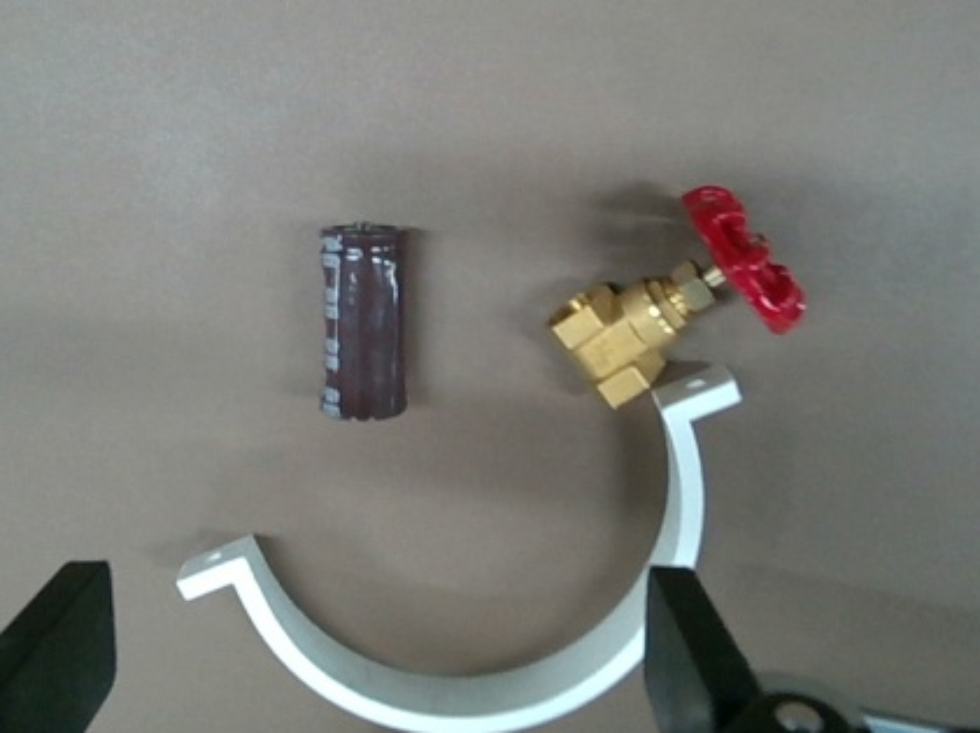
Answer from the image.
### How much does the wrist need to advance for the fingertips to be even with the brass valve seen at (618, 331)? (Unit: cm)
12.7

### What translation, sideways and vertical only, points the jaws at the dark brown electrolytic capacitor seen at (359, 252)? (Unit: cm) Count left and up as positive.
+1.4, +5.8

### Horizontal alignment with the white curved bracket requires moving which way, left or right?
right

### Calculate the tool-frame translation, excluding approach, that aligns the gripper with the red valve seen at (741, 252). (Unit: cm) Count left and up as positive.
-10.1, +5.9

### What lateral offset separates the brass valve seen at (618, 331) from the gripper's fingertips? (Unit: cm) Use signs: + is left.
-6.8

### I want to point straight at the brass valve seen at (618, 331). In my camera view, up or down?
up

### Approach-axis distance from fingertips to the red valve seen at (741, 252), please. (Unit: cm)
10.9

